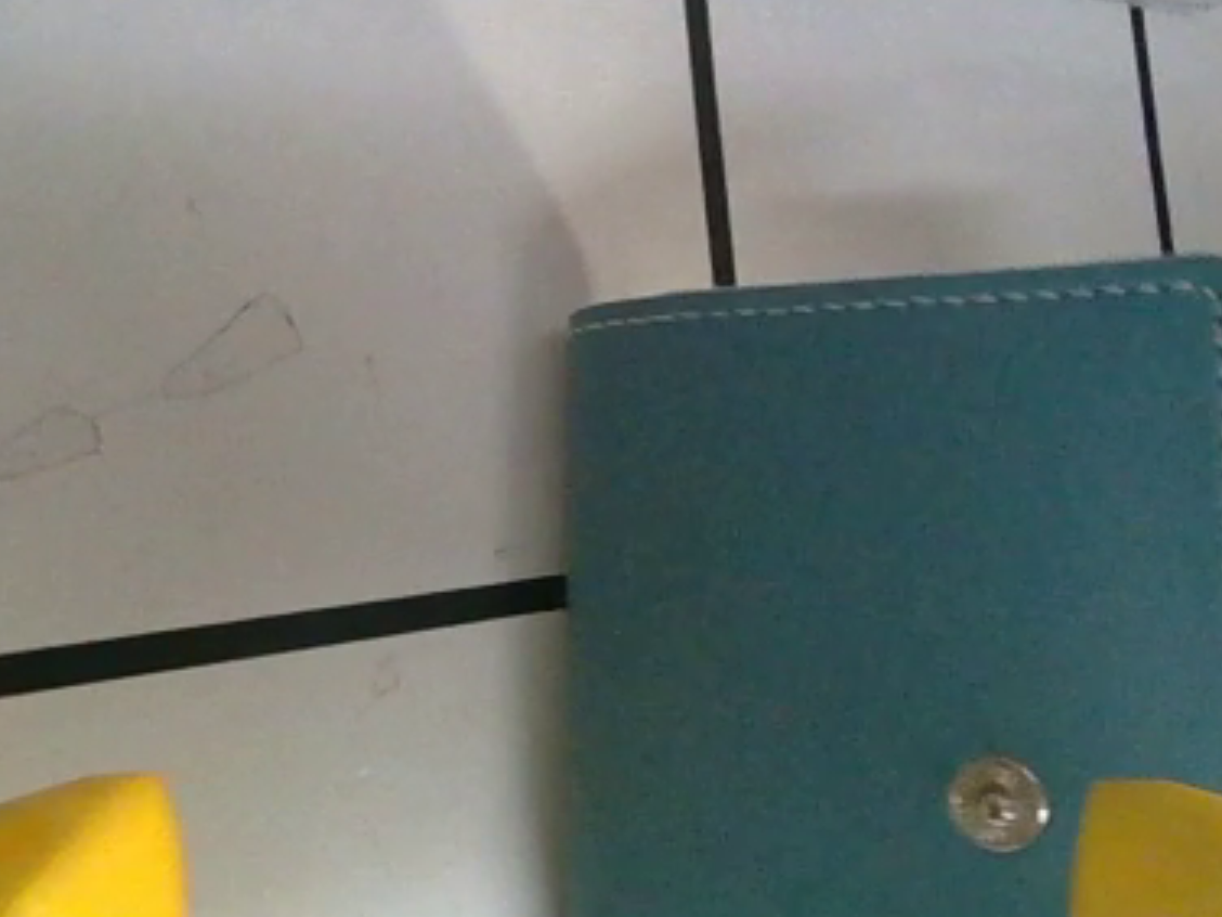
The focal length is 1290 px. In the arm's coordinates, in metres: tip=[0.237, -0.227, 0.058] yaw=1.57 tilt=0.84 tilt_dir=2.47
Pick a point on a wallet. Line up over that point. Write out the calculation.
Wallet: pixel (911, 531)
Going straight down, the gripper lands at: (352, 766)
Error right in the image ≈ 0.039 m
Error up in the image ≈ 0.024 m
Image right, in the arm's axes = (cos(yaw), sin(yaw)) = (cos(1.57), sin(1.57)) = (0.001, 1.000)
Image up, in the arm's axes = (-sin(yaw), cos(yaw)) = (-1.000, 0.001)
Move = error right · image right + error up · image up = 0.039 · (0.001, 1.000) + 0.024 · (-1.000, 0.001) = (-0.024, 0.039) m
Target = tip + move = (0.237, -0.227) + (-0.024, 0.039) = (0.213, -0.188) m
Length of the move = √((-0.024)² + 0.039²) = 0.046 m
Already lined up (within 0.02 m)? 0.046 ≥ 0.02, so no
